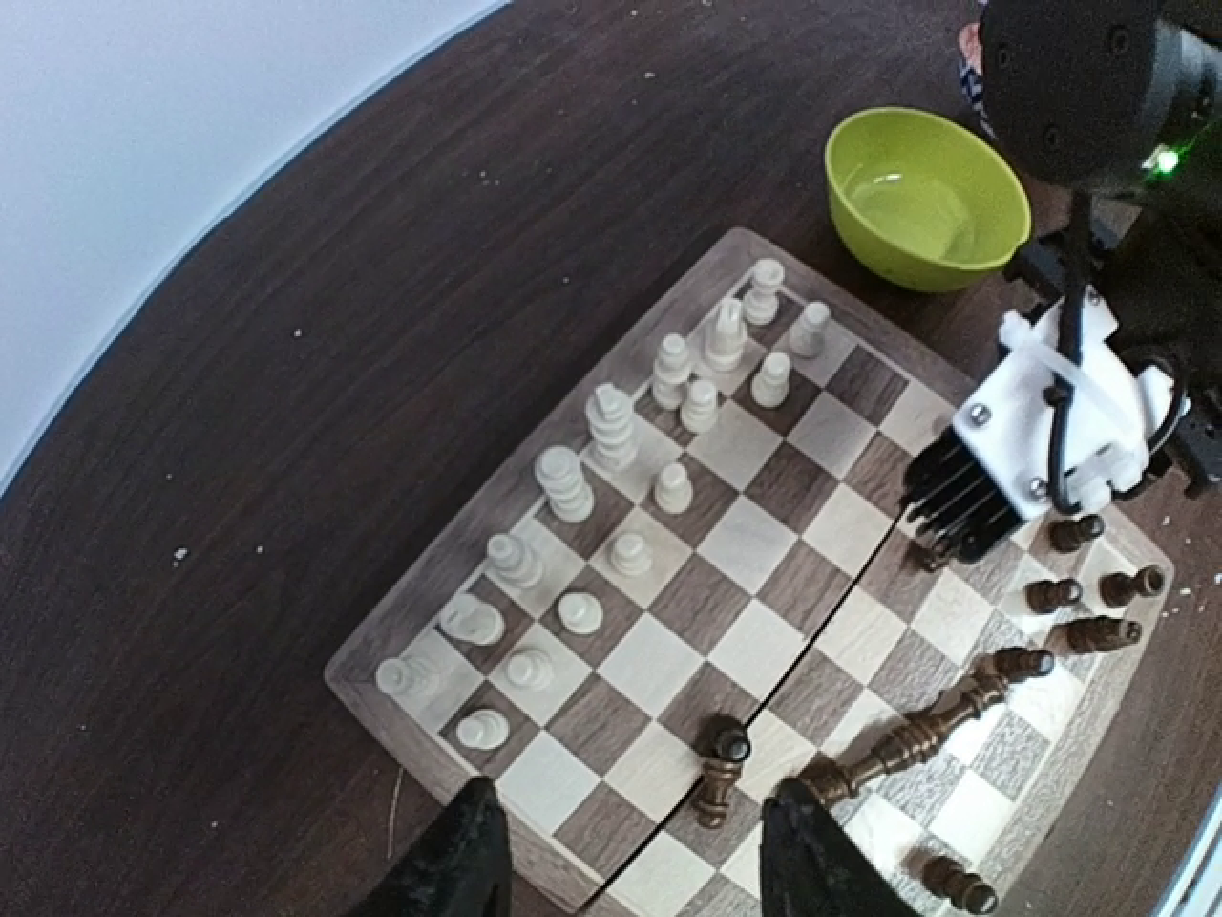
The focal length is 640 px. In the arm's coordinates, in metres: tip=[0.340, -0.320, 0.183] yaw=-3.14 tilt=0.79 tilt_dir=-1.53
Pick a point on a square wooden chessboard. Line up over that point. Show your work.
Square wooden chessboard: at (787, 612)
Spot straight below the gripper: (650, 751)
Gap right in the picture ≈ 0.054 m
Gap up in the picture ≈ 0.053 m
Picture right, in the arm's axes = (cos(yaw), sin(yaw)) = (cos(-3.14), sin(-3.14)) = (-1.000, -0.002)
Picture up, in the arm's axes = (-sin(yaw), cos(yaw)) = (0.002, -1.000)
Move = gap right × picture right + gap up × picture up = 0.054 × (-1.000, -0.002) + 0.053 × (0.002, -1.000) = (-0.054, -0.053) m
New position = tip + move = (0.340, -0.320) + (-0.054, -0.053) = (0.286, -0.373) m
Length of the move = √((-0.054)² + (-0.053)²) = 0.076 m
Lined up before moving (within 0.02 m)? 0.076 ≥ 0.02, so no
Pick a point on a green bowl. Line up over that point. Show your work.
Green bowl: at (930, 211)
Spot straight below the gripper: (650, 751)
Gap right in the picture ≈ 0.162 m
Gap up in the picture ≈ 0.272 m
Picture right, in the arm's axes = (cos(yaw), sin(yaw)) = (cos(-3.14), sin(-3.14)) = (-1.000, -0.002)
Picture up, in the arm's axes = (-sin(yaw), cos(yaw)) = (0.002, -1.000)
Move = gap right × picture right + gap up × picture up = 0.162 × (-1.000, -0.002) + 0.272 × (0.002, -1.000) = (-0.161, -0.272) m
New position = tip + move = (0.340, -0.320) + (-0.161, -0.272) = (0.179, -0.592) m
Length of the move = √((-0.161)² + (-0.272)²) = 0.316 m
Lined up before moving (within 0.02 m)? 0.316 ≥ 0.02, so no
